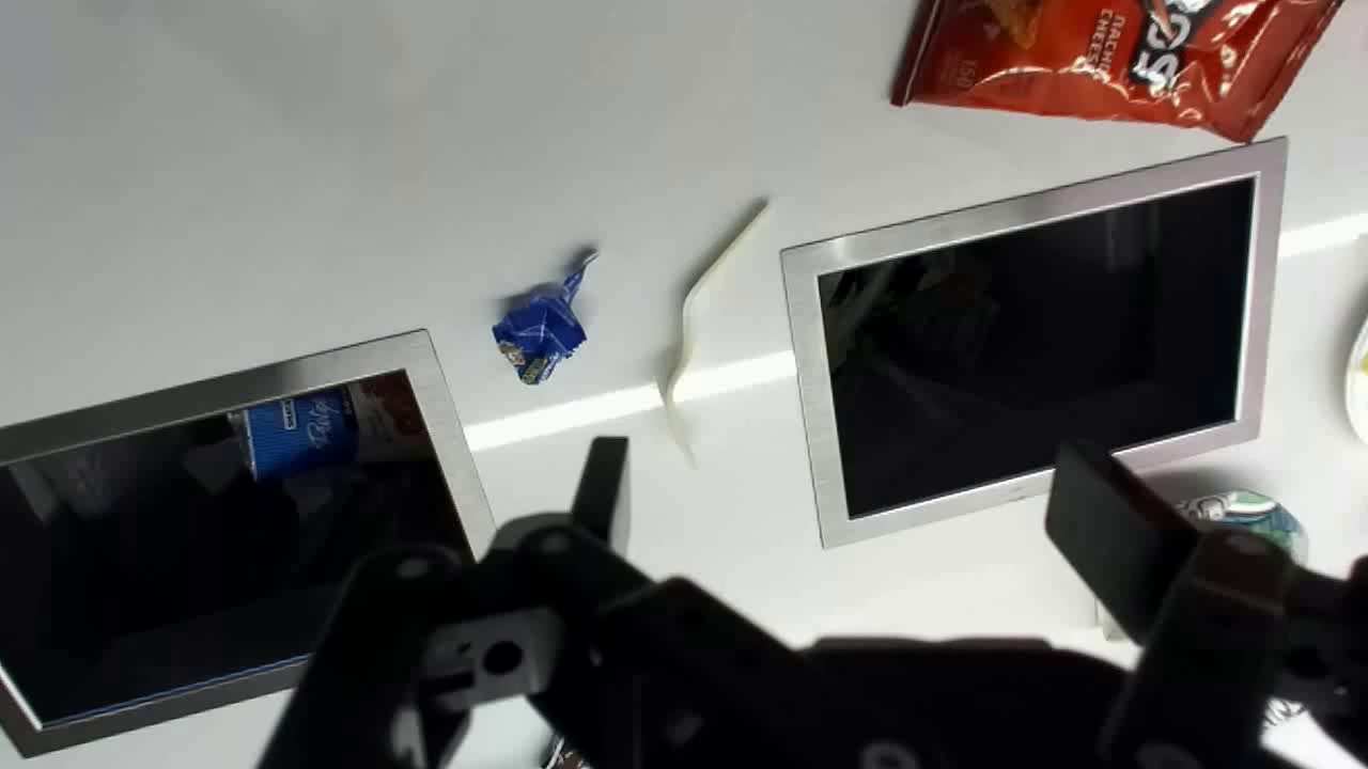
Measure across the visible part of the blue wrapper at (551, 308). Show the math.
Actual size ~ 3.4 cm
Opposite edges: (535, 290), (581, 343)
Size in pixels = sqrt((581 - 535)**2 + (343 - 290)**2) = 70 px
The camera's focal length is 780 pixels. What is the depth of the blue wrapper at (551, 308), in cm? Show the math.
Distance from the camera = focal length * actual size / size in pixels = 780 * 3.4 / 70 = 37.9 cm
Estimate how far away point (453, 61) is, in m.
0.352
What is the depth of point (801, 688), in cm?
7.8
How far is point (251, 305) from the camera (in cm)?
37.6
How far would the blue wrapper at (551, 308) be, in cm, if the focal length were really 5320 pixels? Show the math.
Distance from the camera = focal length * actual size / size in pixels = 5320 * 3.4 / 70 = 258.4 cm
